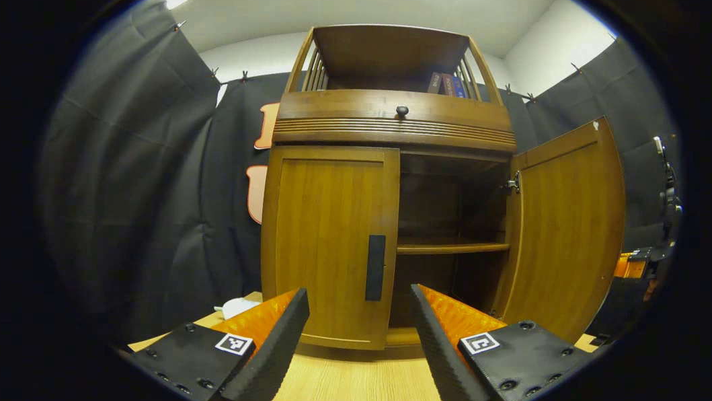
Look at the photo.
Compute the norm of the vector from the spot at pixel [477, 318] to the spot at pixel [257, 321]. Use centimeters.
11.9
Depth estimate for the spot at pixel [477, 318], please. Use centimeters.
8.7
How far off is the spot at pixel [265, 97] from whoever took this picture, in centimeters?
100.0
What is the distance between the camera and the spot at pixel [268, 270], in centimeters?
40.9
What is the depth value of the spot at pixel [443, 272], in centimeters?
72.8
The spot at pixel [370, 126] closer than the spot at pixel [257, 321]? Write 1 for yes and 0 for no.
0
